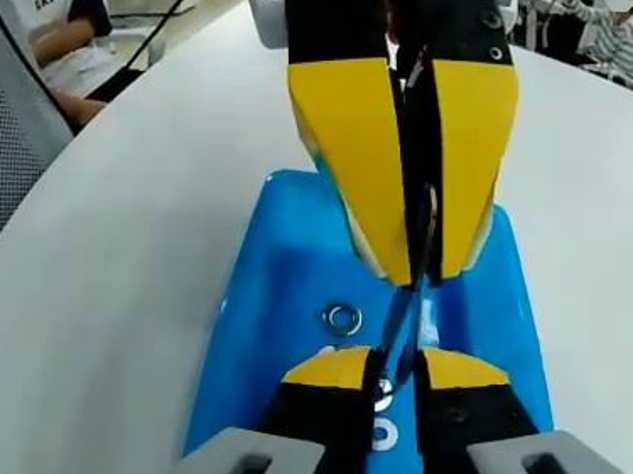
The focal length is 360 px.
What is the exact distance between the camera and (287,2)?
6.9cm

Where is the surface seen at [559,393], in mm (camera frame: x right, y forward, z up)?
(125, 149, -93)

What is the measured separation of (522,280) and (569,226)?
0.145 m

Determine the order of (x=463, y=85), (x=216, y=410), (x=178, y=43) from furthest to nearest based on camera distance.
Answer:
1. (x=178, y=43)
2. (x=216, y=410)
3. (x=463, y=85)

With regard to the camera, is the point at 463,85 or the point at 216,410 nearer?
the point at 463,85

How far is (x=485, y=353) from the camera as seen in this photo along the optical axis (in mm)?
150

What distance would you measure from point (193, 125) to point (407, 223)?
0.865ft

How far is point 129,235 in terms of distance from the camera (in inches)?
8.18

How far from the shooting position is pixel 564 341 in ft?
0.554

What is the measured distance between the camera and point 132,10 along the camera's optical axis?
8.992ft

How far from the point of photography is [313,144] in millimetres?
70

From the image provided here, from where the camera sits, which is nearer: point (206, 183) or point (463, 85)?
point (463, 85)

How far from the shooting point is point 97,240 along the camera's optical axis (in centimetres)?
20.2

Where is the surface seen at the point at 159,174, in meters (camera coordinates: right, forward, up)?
(-0.118, 0.244, 0.041)

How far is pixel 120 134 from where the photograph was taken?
273 millimetres

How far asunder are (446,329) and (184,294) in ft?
0.462

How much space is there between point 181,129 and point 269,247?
168 millimetres
